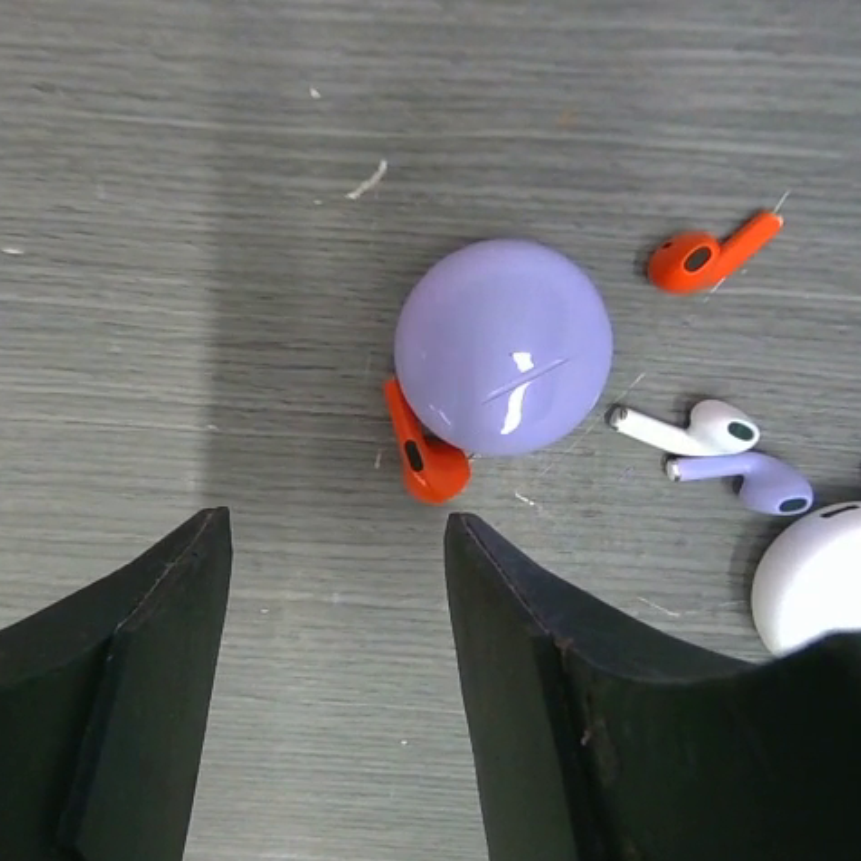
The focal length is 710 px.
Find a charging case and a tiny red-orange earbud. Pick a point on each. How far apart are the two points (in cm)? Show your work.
Charging case: pixel (852, 565), depth ~ 16.9 cm
Tiny red-orange earbud: pixel (691, 261), depth ~ 15.6 cm
Gap in the image plane ~ 8.3 cm
Depth gap = 16.9 - 15.6 = 1.3 cm
Distance = sqrt(gap in the image plane**2 + depth gap**2) = sqrt(8.3**2 + 1.3**2) = 8.4 cm
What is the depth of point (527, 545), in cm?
18.7
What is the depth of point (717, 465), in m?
0.175
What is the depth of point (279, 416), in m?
0.181
